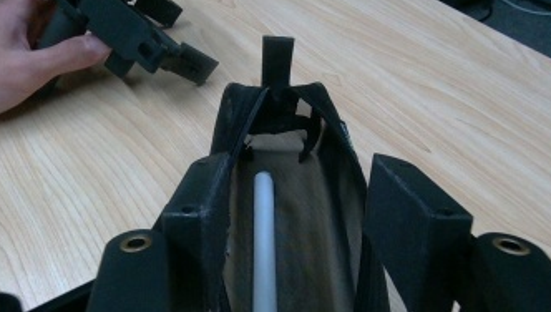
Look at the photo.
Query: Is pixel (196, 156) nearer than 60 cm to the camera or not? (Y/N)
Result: Y
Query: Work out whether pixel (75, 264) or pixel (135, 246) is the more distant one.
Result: pixel (75, 264)
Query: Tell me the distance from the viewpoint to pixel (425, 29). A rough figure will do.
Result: ~38 cm
